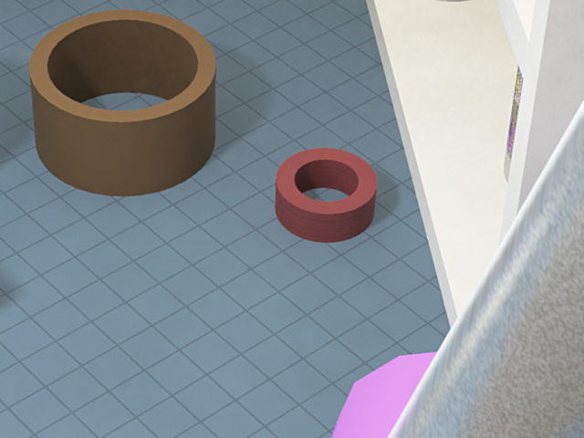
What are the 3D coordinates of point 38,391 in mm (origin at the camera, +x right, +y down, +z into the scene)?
(-113, 77, 803)

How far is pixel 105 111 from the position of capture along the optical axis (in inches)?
34.50

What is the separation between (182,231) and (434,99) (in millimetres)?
157

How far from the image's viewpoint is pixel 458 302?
2.722ft

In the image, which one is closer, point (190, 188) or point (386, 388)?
point (386, 388)

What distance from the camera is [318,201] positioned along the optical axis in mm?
876

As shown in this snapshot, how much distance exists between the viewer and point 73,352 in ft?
2.695

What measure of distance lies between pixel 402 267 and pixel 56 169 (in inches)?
7.23

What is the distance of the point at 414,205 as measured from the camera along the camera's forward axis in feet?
2.968

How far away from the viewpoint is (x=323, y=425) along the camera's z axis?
79.3cm

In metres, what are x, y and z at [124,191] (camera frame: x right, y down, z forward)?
(-0.084, -0.014, 0.900)

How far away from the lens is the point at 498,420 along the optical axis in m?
0.468

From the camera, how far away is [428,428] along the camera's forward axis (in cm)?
49.8

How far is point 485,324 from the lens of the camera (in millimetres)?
468

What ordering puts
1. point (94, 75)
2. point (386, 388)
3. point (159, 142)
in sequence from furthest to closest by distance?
point (94, 75)
point (159, 142)
point (386, 388)

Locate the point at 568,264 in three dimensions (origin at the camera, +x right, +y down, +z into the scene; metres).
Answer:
(0.066, 0.011, 0.432)

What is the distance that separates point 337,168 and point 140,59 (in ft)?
0.419

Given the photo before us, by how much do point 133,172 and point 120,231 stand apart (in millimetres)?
31

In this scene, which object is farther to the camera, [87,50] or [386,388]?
[87,50]

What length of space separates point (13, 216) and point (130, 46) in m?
0.118

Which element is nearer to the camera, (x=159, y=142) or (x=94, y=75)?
(x=159, y=142)

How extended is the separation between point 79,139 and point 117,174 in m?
0.027

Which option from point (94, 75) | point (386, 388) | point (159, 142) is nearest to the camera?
point (386, 388)
